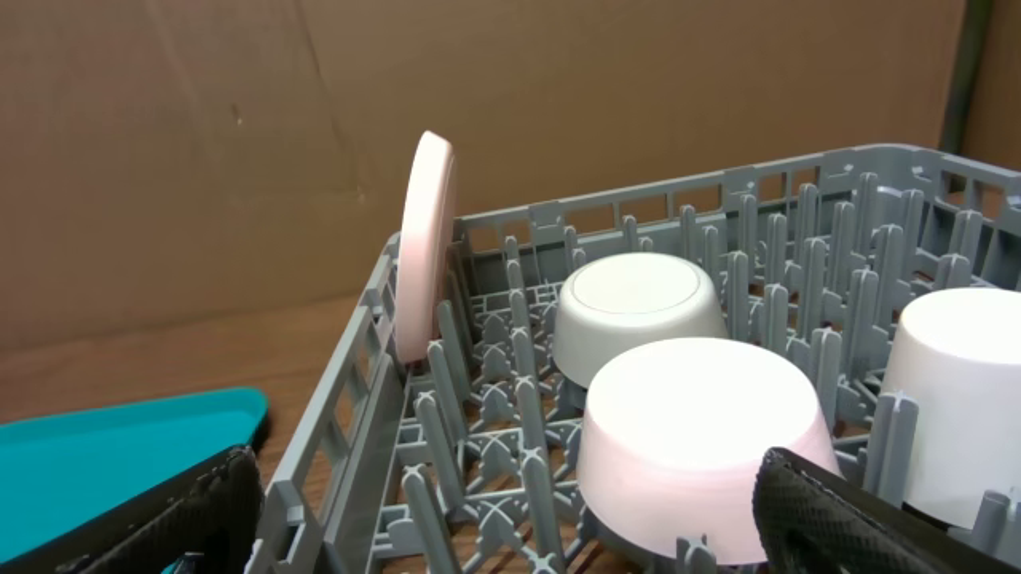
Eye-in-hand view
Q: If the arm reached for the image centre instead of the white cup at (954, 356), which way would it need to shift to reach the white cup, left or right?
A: right
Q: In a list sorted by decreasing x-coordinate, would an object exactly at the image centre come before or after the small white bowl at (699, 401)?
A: after
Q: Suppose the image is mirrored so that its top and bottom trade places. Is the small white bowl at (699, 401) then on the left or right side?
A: right
